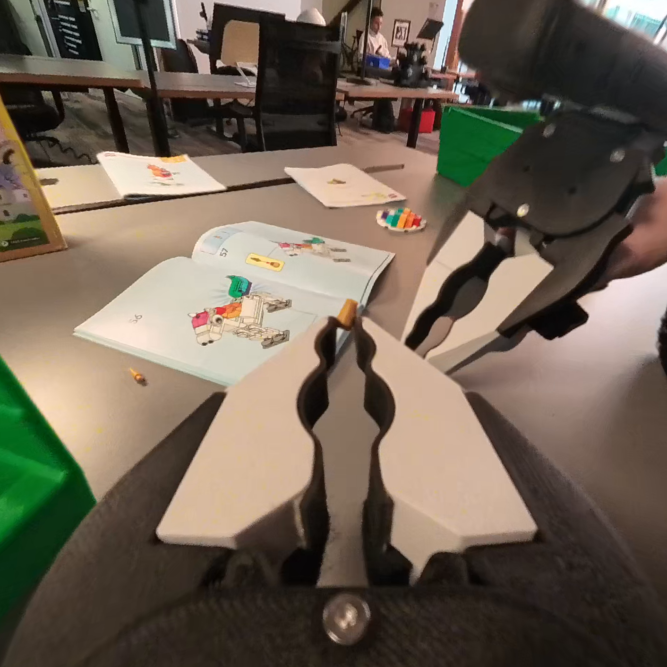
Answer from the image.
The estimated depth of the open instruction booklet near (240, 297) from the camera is 30.0 centimetres.
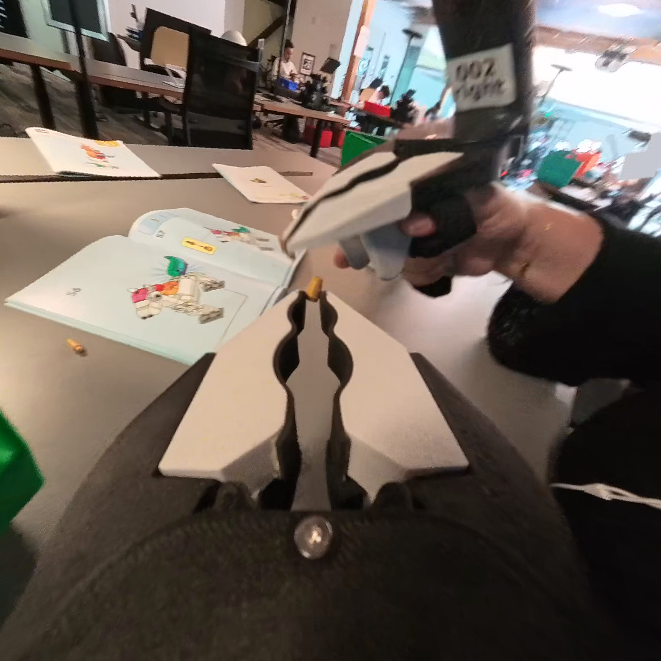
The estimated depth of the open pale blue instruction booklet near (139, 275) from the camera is 25.3 centimetres.
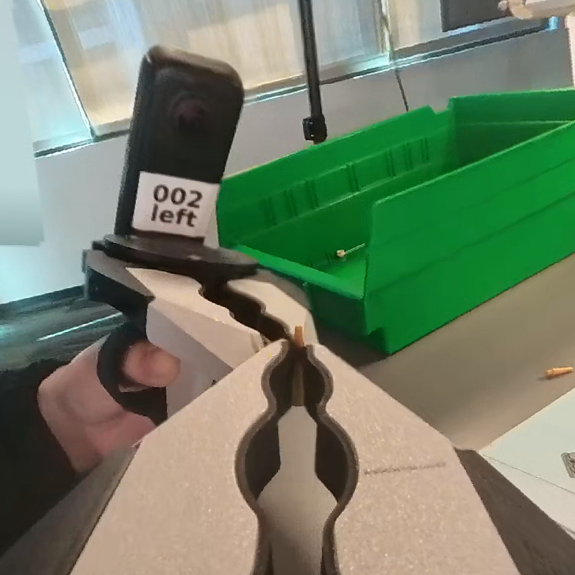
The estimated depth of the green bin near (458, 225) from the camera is 34.4 centimetres.
